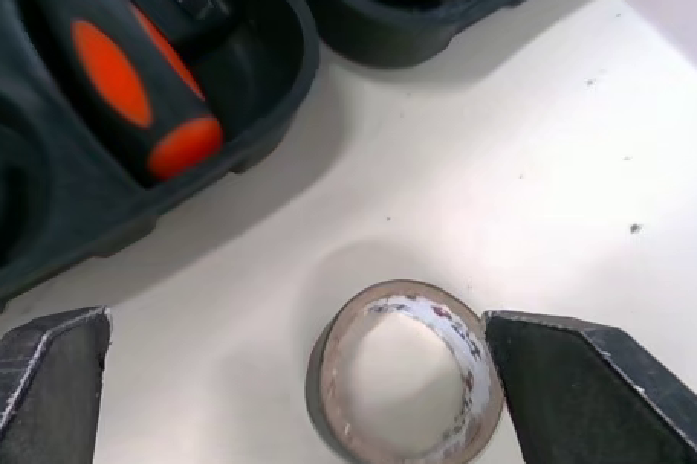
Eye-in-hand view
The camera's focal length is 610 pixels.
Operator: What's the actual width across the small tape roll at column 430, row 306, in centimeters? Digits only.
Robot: 5
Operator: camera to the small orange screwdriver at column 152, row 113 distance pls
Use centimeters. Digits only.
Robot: 15
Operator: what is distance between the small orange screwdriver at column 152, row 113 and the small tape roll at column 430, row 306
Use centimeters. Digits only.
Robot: 9
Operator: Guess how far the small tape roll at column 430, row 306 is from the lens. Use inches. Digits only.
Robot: 6
